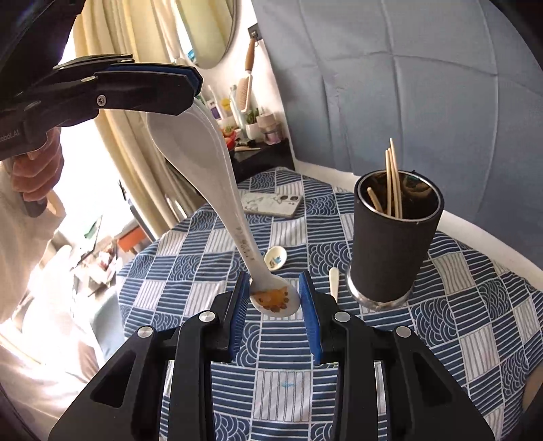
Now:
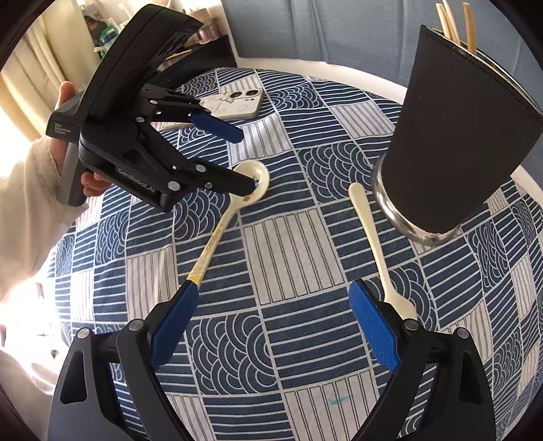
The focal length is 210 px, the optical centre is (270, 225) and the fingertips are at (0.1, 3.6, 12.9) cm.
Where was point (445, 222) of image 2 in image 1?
[380, 293]
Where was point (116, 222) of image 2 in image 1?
[191, 260]
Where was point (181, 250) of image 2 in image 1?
[230, 285]
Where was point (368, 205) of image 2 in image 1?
[337, 281]
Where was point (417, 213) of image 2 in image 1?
[365, 287]
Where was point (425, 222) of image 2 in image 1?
[369, 292]
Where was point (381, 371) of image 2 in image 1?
[318, 375]
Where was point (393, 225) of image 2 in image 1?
[351, 294]
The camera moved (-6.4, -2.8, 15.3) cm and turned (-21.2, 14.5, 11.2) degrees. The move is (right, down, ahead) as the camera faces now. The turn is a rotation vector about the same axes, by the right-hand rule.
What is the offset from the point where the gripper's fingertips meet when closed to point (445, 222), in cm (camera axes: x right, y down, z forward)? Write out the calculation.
Same point in image 1: (380, 293)
Lens distortion: too large to triangulate
Depth: about 13.1 cm
Right of the camera: about 14.9 cm
Down from the camera: about -0.3 cm
Offset = (right, down, depth) - fingertips = (14.9, -0.3, 13.1) - (0.1, 3.6, 12.9) = (14.8, -3.9, 0.2) cm
Between the fingers? no
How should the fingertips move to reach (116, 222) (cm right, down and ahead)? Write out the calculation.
Same point in image 1: (191, 260)
Lens distortion: too large to triangulate
Depth: about 22.7 cm
Right of the camera: about -20.8 cm
Down from the camera: about -0.4 cm
Offset = (right, down, depth) - fingertips = (-20.8, -0.4, 22.7) - (0.1, 3.6, 12.9) = (-20.9, -4.0, 9.8) cm
Between the fingers? no
